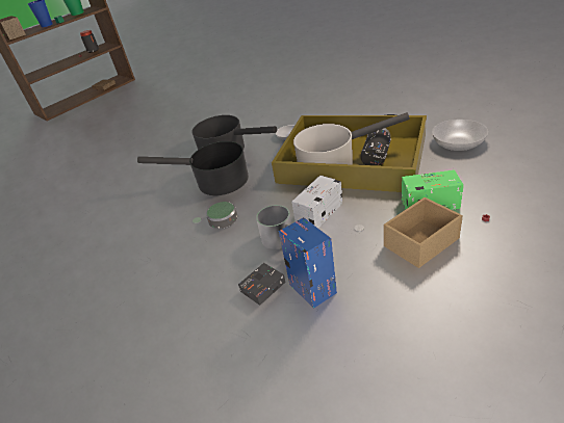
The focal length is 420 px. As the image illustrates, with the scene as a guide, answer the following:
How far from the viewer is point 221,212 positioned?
45.49 inches

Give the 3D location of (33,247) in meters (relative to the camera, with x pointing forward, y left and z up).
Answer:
(1.217, 0.745, -0.110)

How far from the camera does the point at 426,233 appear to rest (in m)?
1.023

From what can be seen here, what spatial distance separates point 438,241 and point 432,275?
0.078 metres

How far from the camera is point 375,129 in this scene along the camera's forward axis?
125.1 cm

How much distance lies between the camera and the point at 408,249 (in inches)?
37.14

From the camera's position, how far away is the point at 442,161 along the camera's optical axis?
124.7 centimetres

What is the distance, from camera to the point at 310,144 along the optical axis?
53.55 inches

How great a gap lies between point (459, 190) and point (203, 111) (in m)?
1.146

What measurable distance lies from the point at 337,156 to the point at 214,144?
40.6cm

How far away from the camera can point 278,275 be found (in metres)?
0.948

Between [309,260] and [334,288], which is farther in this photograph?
[334,288]

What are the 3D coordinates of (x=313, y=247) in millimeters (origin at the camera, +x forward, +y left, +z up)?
(807, -59, -69)

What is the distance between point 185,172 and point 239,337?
2.394 ft

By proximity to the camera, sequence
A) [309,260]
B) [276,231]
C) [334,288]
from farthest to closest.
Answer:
1. [276,231]
2. [334,288]
3. [309,260]

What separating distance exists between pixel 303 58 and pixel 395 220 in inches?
54.54

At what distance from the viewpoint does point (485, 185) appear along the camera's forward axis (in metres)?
1.134

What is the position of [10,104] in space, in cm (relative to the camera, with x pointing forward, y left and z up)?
(234.6, 157.0, 62.1)

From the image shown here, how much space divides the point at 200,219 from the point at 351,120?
596mm

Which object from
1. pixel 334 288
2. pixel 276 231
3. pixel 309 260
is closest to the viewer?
pixel 309 260

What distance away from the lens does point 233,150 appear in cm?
136.0
